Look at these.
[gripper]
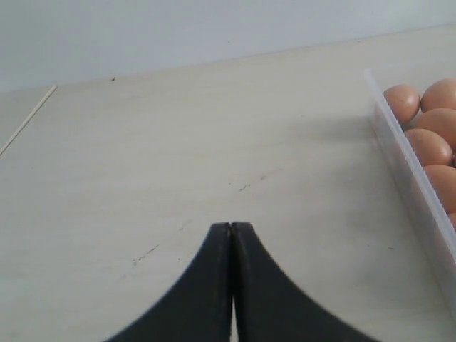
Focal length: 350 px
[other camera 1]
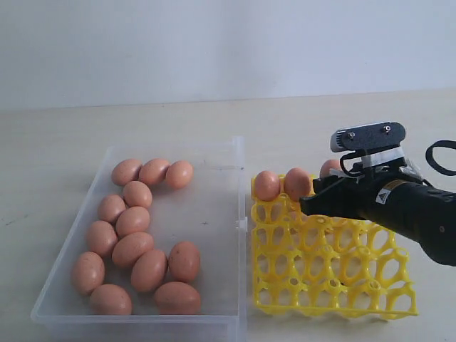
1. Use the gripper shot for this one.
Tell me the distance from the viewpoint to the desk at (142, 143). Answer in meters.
The depth is 0.473 m.
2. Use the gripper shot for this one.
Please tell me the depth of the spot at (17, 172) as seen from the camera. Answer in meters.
Close to 0.466 m.
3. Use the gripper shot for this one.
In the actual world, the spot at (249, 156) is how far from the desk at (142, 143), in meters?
About 0.152 m apart.
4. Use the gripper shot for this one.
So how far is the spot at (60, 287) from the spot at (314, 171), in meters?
Estimated: 0.266 m.
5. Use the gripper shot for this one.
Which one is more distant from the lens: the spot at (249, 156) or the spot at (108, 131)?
The spot at (108, 131) is more distant.
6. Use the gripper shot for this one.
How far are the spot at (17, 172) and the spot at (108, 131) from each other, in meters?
About 0.125 m.
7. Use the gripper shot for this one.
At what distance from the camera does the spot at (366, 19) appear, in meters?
Looks like 0.615 m.
